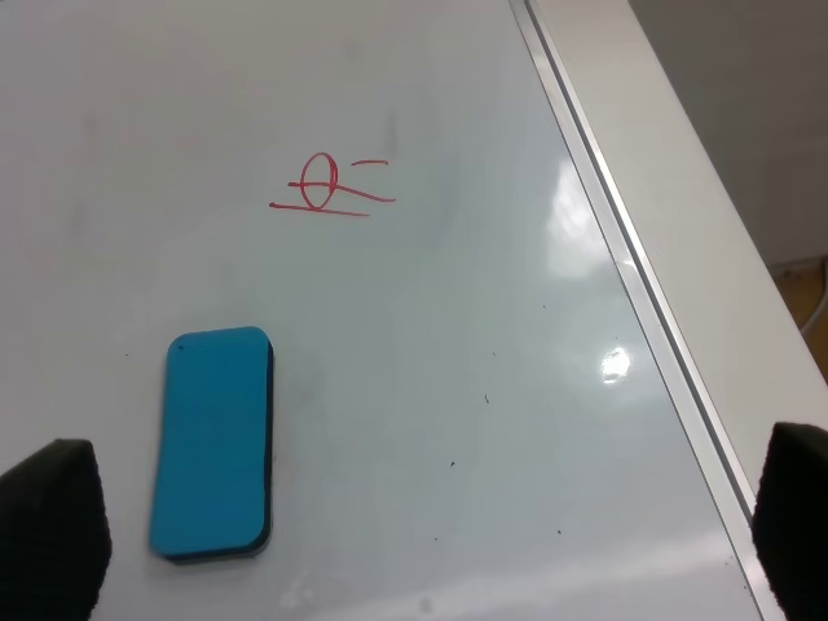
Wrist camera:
Is the eraser at pixel (214, 441) too wide to fit in a gripper that opens to 1 inch? (yes/no)
=> yes
To land on the notes at pixel (330, 185), should the eraser at pixel (214, 441) move up or down on screen?
=> up
Should the eraser at pixel (214, 441) be moved right or left so that it lands in the horizontal middle of the photo?
=> right
